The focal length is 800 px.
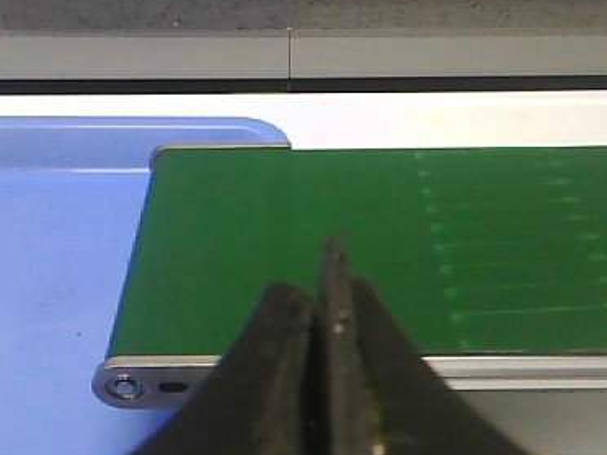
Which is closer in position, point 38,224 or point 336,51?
point 38,224

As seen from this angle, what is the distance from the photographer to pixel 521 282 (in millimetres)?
372

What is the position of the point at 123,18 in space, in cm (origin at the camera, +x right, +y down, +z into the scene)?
(-13.4, -15.5, 58.6)

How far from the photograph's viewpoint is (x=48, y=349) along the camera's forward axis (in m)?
0.426

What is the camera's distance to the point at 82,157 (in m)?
0.541

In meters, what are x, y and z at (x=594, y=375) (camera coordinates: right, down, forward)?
(0.123, 0.062, 0.345)

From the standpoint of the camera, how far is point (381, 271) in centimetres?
37.9

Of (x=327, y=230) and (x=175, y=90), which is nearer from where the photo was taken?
(x=327, y=230)

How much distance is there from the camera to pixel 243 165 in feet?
1.451

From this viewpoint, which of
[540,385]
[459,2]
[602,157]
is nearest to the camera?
[540,385]

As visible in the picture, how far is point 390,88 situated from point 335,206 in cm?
24.1

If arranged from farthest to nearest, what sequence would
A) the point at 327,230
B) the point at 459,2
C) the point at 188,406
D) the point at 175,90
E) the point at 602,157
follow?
the point at 175,90, the point at 459,2, the point at 602,157, the point at 327,230, the point at 188,406

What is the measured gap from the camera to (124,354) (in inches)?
13.39

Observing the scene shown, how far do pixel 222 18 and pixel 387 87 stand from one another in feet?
0.464

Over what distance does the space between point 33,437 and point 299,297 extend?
12.27 inches

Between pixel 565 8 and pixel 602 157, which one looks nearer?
pixel 602 157

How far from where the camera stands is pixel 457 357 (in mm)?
341

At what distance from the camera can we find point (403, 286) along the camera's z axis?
1.219ft

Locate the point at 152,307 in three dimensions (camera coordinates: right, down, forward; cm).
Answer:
(-6.7, 3.5, 36.2)

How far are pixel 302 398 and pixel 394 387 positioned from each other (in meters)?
0.014

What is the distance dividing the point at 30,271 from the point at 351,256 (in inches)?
7.84

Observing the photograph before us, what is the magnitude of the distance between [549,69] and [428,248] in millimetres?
293

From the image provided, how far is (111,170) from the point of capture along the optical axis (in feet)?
1.779
